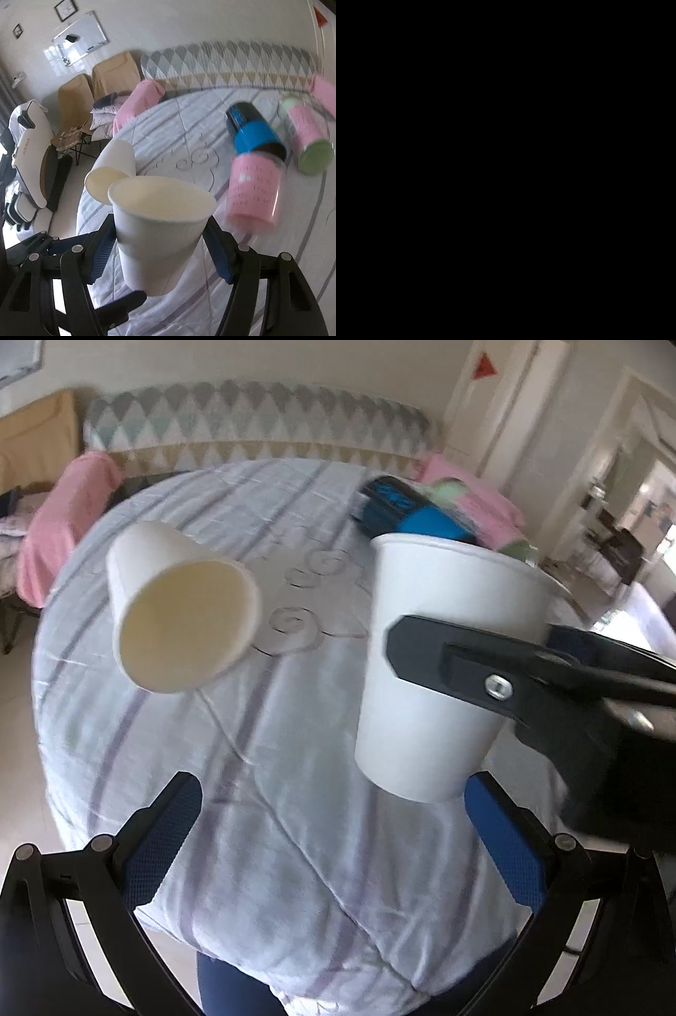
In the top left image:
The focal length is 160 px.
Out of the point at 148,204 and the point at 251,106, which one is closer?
the point at 148,204

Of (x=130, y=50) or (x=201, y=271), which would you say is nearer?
(x=201, y=271)

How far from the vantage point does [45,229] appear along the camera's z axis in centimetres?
107.3

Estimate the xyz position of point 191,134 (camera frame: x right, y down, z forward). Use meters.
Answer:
(0.041, -0.059, 0.279)

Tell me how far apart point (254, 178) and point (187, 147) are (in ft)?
0.471

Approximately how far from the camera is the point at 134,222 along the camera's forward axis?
7.7cm

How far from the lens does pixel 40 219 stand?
40.90 inches

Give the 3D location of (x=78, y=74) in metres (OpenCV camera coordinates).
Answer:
(-0.936, -1.028, 1.296)

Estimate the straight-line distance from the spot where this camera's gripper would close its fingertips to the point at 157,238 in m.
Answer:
0.050

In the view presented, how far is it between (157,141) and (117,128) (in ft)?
2.059

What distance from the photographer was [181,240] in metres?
0.081

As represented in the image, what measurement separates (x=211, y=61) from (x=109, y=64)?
2.938 ft

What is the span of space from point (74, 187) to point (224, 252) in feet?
5.441

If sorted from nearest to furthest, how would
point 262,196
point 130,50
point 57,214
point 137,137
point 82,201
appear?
point 262,196 → point 82,201 → point 137,137 → point 130,50 → point 57,214

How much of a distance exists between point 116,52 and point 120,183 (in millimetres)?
1553

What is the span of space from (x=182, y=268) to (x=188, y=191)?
56 millimetres

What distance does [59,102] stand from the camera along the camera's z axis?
1.412m

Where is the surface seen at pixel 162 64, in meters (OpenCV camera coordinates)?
(-0.030, -0.806, 1.054)

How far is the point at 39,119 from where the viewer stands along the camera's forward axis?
1217 millimetres

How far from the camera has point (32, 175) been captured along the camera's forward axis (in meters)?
1.005

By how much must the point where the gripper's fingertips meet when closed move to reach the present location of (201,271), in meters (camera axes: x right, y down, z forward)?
(0.040, 0.058, 0.005)

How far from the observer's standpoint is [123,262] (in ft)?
0.314

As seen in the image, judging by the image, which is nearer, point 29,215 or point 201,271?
point 201,271

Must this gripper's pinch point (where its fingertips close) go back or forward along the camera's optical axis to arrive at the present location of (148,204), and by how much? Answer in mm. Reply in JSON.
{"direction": "back", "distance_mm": 32}

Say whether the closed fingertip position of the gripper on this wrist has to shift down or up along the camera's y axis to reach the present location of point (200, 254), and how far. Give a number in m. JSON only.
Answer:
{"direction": "down", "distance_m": 0.045}

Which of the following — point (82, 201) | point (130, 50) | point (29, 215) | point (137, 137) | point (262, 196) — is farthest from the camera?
point (130, 50)

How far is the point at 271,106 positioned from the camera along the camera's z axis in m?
0.277
